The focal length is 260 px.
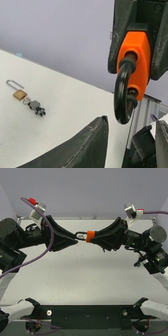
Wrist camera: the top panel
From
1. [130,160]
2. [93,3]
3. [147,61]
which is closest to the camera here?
[147,61]

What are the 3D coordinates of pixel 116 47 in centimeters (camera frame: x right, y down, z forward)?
(2.5, -2.7, 19.2)

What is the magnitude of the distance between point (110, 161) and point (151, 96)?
34.1 centimetres

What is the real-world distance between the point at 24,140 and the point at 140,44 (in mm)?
606

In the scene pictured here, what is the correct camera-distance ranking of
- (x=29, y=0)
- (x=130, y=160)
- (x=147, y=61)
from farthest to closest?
(x=29, y=0)
(x=130, y=160)
(x=147, y=61)

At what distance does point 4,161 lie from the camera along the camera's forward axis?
666 mm

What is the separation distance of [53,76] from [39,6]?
22.5 centimetres

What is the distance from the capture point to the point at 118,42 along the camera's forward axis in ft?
0.637

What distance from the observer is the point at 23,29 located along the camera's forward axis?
0.938 meters

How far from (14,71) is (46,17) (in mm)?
198

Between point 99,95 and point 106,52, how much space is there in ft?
0.477

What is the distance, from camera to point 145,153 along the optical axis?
0.628m

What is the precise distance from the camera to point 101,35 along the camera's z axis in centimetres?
86.5

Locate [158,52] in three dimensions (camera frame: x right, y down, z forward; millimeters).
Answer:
(54, -23, 185)

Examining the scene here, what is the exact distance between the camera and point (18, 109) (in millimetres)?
788

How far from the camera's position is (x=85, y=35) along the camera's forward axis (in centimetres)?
88.2

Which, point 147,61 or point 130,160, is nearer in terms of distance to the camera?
point 147,61

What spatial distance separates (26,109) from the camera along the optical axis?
79.2cm

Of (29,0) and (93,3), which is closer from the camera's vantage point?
(93,3)

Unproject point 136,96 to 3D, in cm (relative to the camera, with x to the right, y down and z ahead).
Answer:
(3.4, 0.8, 16.4)

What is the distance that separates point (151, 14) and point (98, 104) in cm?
64.9

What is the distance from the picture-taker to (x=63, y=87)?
891 mm
